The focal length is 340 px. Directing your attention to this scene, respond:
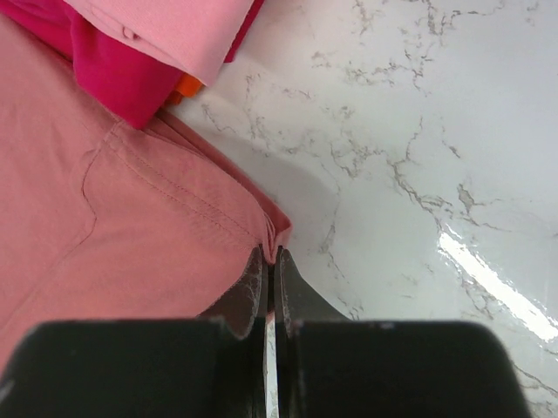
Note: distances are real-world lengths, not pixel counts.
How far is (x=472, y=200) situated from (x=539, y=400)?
8.7 centimetres

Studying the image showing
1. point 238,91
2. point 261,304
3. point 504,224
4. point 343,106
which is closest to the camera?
point 261,304

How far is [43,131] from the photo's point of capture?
0.782ft

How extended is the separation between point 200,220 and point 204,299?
0.045 meters

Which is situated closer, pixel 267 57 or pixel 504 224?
pixel 504 224

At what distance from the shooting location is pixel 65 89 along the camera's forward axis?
225 mm

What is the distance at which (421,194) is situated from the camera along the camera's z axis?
16.0 centimetres

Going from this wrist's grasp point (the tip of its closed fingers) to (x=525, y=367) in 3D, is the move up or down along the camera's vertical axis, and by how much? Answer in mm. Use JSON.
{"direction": "down", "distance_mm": 47}

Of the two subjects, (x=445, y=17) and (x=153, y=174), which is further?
(x=153, y=174)

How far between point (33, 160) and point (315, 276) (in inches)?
8.56

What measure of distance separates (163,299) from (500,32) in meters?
0.221

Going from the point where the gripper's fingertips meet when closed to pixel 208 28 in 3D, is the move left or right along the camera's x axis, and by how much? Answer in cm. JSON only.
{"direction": "left", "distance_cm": 2.3}

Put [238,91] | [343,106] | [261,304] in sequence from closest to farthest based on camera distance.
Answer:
[261,304], [343,106], [238,91]

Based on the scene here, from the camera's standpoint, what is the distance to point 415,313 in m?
0.159

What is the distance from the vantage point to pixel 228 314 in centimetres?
7.9

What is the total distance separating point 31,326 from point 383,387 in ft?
0.950

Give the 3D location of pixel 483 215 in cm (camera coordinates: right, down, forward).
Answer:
(9.2, 0.3, 15.1)

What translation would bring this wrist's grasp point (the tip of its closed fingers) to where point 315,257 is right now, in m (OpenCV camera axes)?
(0.021, 0.004, 0.027)

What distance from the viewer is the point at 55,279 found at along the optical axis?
0.770 ft

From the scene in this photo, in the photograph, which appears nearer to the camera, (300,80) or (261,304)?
(261,304)

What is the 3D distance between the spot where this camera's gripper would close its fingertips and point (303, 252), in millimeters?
33

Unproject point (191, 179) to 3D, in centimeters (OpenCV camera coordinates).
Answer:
(-4.9, -1.7, 19.6)

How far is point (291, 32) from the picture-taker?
184 millimetres

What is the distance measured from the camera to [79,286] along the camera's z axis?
22.7cm

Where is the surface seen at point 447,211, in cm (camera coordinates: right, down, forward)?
(7.8, 0.1, 15.6)

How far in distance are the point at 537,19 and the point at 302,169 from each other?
0.396 ft

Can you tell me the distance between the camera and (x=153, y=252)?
0.206 meters
